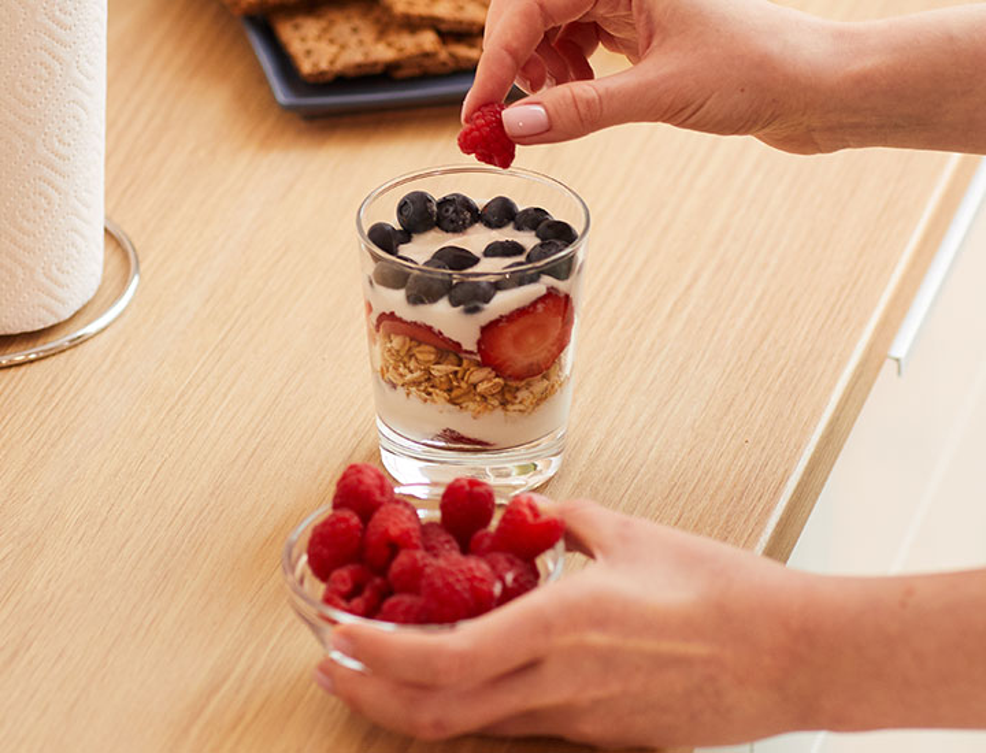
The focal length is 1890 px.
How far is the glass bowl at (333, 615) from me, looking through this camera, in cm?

roughly 56.7 centimeters

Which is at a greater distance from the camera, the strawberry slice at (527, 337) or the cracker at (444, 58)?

the cracker

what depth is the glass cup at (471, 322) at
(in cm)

roughly 63.0 centimeters

